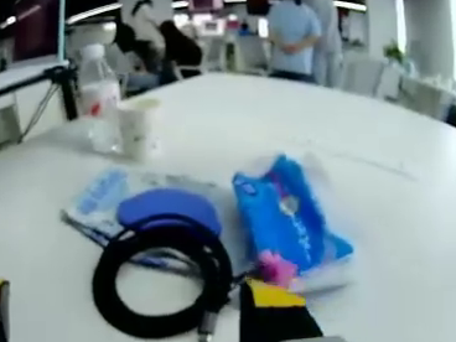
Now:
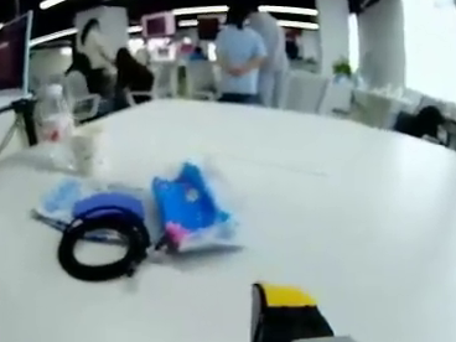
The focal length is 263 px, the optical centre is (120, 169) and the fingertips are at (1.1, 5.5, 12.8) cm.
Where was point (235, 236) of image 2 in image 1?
[349, 267]
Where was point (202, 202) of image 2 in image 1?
[304, 215]
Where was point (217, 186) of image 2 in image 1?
[323, 193]
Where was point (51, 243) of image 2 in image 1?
[85, 263]
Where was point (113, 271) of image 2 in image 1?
[178, 325]
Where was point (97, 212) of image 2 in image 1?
[154, 222]
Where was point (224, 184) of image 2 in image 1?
[329, 188]
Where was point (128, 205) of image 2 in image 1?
[196, 212]
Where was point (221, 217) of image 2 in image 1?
[333, 241]
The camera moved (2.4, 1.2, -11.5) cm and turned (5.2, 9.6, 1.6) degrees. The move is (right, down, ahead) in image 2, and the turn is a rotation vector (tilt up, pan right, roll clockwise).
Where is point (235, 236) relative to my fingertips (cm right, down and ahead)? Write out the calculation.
Match in image 1: (349, 267)
Lens distortion: too large to triangulate
Depth by eye: about 26.9 cm
Right of the camera: about 12.9 cm
Down from the camera: about 7.5 cm
From the fingertips = (right, down, depth) - fingertips = (12.9, 7.5, 26.9) - (1.1, 5.5, 12.8) = (11.8, 2.0, 14.1) cm
If I closed now, would that point be between the fingertips? no
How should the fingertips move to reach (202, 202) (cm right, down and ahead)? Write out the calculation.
Match in image 1: (304, 215)
Lens distortion: too large to triangulate
Depth by eye: about 31.9 cm
Right of the camera: about 10.4 cm
Down from the camera: about 4.2 cm
From the fingertips = (right, down, depth) - fingertips = (10.4, 4.2, 31.9) - (1.1, 5.5, 12.8) = (9.3, -1.3, 19.1) cm
If I closed now, would that point be between the fingertips? no
